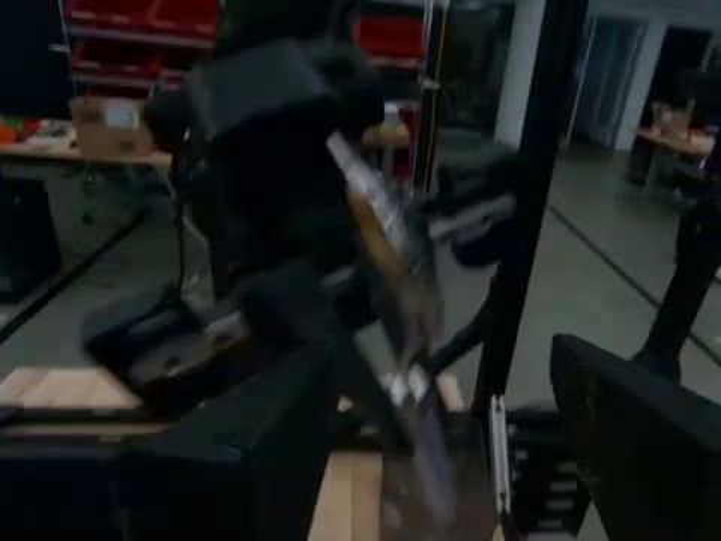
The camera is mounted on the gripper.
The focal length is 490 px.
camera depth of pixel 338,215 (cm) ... 20.5
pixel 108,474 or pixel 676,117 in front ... pixel 108,474
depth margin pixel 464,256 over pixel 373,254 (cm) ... 4.7
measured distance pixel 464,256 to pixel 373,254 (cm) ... 6.6
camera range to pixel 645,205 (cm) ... 523.9
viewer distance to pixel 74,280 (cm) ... 299.8
